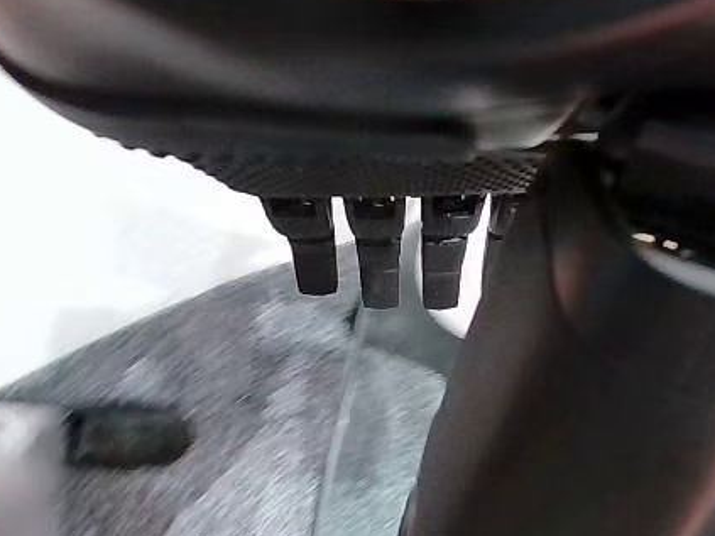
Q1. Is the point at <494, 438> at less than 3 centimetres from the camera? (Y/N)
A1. N

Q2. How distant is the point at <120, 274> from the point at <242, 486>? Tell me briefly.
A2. The distance separating the point at <242, 486> and the point at <120, 274> is roughly 285 millimetres.

